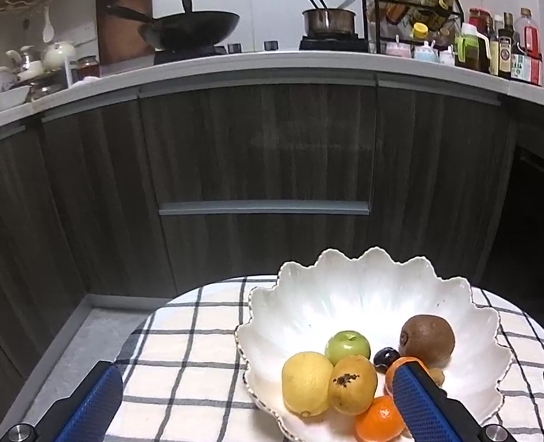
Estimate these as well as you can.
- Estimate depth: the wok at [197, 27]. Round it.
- 85 centimetres
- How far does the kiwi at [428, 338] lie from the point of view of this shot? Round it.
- 30 centimetres
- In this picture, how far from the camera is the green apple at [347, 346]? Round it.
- 30 centimetres
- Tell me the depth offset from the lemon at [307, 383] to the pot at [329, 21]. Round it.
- 61 centimetres
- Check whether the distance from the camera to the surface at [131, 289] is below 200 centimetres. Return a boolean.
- true
